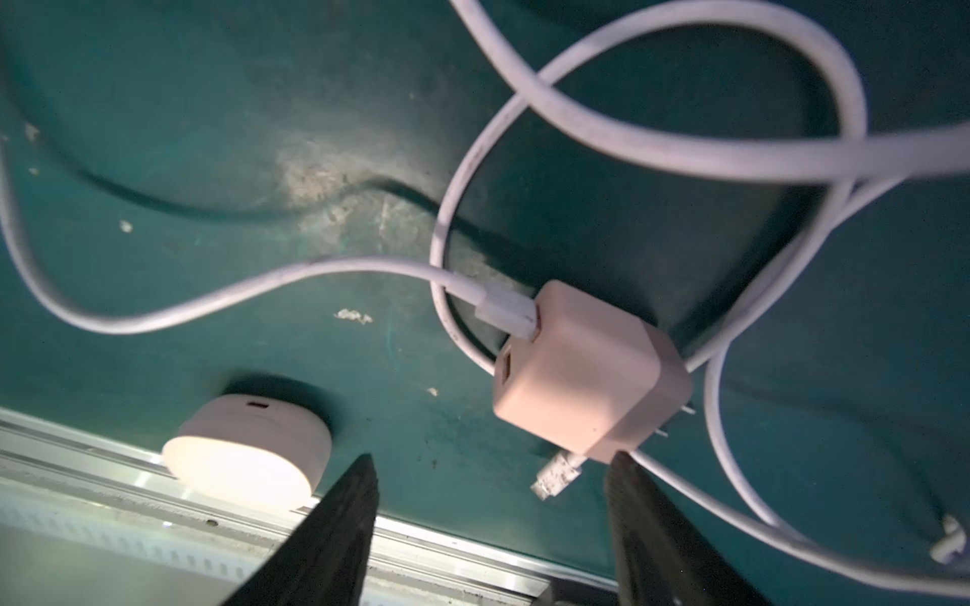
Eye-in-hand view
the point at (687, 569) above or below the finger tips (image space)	Below.
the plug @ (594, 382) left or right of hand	Right.
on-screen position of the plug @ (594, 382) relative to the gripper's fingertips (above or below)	Above.
